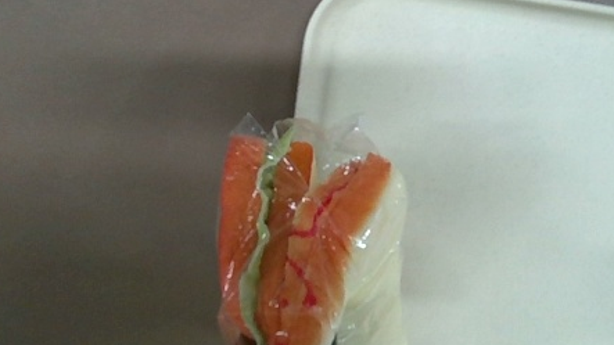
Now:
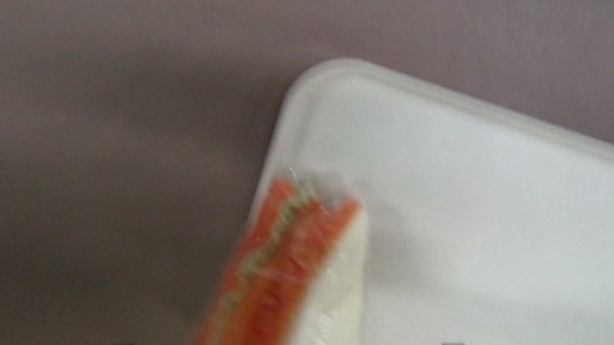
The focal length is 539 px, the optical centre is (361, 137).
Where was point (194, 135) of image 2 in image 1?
[210, 94]
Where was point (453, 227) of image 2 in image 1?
[516, 152]
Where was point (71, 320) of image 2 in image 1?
[118, 316]
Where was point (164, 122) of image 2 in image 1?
[175, 86]
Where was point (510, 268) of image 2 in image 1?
[589, 188]
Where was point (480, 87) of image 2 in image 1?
out of view
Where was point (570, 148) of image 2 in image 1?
out of view
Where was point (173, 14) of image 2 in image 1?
out of view
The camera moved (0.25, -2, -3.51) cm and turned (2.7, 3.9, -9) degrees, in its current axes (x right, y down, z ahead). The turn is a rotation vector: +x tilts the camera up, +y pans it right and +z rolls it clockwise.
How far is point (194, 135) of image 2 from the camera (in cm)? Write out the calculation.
Same point in image 1: (210, 94)
Lens distortion: small
With the camera's turn undone = (210, 94) rotated by (-2.7, -3.9, 9) degrees = (177, 92)
Disparity in y = 92 − 135 = -43 px
Pixels from centre = 92 − 137 = -45 px
Depth = (focal length × move down − pixels from centre × move ahead) / disparity = (539 × (-2) − (-45) × (-3.51)) / (-43) = (-1078 − 157.95) / (-43) = -1235.95 / (-43) = 28.7 cm
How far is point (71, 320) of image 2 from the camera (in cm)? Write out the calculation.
Same point in image 1: (118, 316)
Lens distortion: small
With the camera's turn undone = (118, 316) rotated by (-2.7, -3.9, 9) degrees = (39, 306)
Disparity in x = 39 − 71 = -32 px
Pixels from centre = 39 − 361 = -322 px
Depth = (focal length × move right − pixels from centre × move ahead) / disparity = (539 × 0.25 − (-322) × (-3.51)) / (-32) = (134.75 − 1130.22) / (-32) = -995.47 / (-32) = 31.1 cm
